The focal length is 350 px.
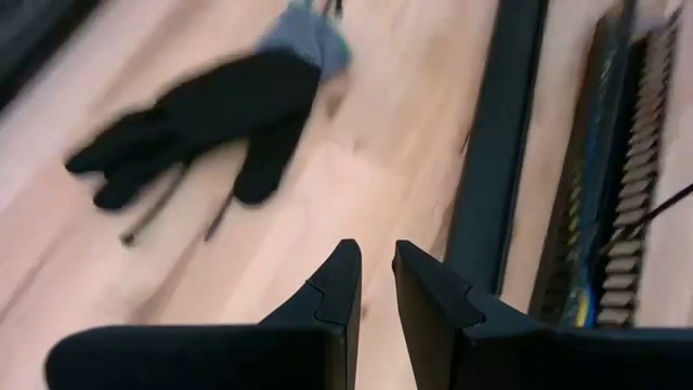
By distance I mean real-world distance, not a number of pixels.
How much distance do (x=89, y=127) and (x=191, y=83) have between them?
87 mm

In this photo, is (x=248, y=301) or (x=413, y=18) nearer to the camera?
(x=248, y=301)

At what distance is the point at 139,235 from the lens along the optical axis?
10.29 inches

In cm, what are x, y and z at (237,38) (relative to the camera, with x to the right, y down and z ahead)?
(-10.1, -14.4, 31.3)

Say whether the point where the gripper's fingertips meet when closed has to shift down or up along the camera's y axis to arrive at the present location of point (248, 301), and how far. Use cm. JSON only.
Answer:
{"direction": "down", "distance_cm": 5.8}

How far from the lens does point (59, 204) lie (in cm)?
25.9

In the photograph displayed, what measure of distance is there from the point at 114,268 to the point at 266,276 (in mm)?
110

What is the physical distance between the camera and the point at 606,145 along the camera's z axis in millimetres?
304

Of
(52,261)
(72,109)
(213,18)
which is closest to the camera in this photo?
(52,261)

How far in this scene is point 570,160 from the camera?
32.3 cm

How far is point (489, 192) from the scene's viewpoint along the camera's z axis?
30.7 centimetres

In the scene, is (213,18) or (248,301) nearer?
(248,301)

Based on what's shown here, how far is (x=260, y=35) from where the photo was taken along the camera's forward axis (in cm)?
31.8

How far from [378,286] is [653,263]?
257mm

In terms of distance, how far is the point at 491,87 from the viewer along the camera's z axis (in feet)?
1.106

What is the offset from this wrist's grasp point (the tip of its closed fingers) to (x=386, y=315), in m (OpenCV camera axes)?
(0.018, 0.072, 0.161)

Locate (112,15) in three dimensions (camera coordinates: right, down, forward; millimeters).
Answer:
(-207, -159, 302)

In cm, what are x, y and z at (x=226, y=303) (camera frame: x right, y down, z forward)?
(-9.1, 7.8, 25.8)

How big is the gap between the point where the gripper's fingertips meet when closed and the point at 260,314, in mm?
181

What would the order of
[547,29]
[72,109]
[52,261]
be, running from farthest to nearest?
[547,29]
[72,109]
[52,261]

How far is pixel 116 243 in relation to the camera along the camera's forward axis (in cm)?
25.8

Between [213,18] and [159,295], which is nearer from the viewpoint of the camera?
[159,295]

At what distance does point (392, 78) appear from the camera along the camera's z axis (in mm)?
326

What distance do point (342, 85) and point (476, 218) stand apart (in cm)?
16.6

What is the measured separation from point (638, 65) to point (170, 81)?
448mm

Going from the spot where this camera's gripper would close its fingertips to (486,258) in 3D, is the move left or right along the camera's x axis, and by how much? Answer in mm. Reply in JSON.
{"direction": "right", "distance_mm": 104}

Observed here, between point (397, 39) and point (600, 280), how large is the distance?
0.275 m
